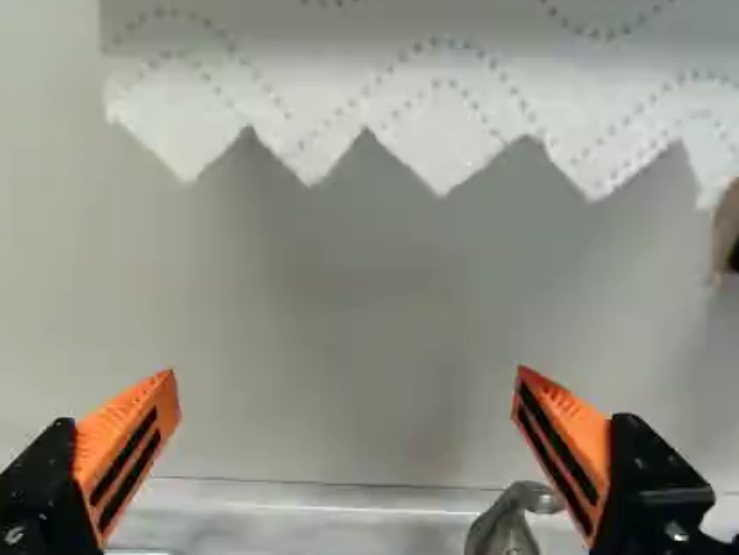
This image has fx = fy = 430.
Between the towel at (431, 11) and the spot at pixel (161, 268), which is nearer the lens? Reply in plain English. The towel at (431, 11), it seems.
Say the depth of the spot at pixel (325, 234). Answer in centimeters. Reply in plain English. The spot at pixel (325, 234) sits about 28.3 centimeters away.
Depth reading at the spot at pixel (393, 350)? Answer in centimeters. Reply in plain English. Around 33.1 centimeters.
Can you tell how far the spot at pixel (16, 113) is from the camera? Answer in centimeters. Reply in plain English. 24.0 centimeters or so.
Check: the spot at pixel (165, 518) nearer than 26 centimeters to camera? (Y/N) N
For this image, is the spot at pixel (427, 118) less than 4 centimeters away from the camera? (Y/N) N
